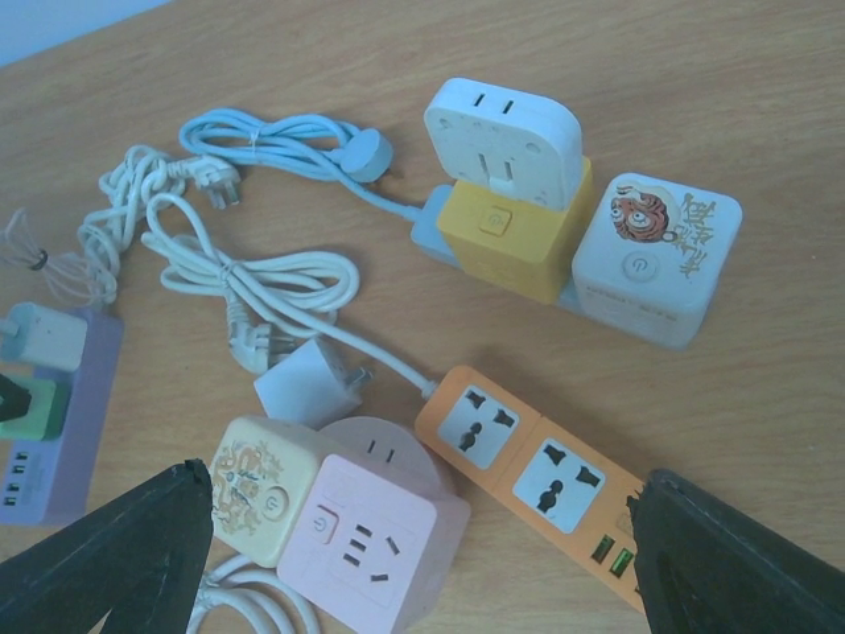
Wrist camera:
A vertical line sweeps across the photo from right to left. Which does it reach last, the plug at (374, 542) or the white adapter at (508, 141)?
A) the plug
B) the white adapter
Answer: A
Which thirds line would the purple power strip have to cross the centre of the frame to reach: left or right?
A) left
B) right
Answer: B
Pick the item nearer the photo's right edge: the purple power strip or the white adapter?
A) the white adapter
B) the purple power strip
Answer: A
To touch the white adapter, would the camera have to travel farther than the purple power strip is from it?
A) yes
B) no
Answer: B
